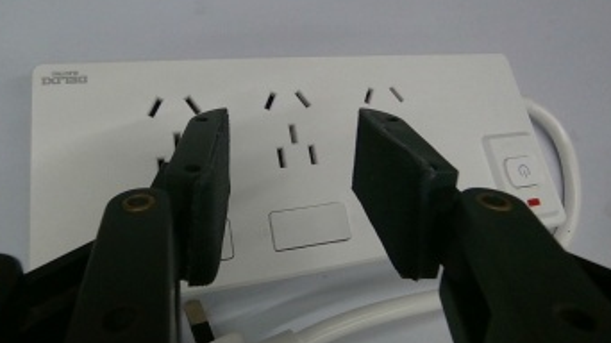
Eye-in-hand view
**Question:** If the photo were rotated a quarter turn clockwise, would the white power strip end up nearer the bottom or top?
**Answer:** top

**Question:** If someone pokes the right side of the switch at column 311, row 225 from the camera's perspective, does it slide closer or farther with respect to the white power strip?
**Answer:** closer

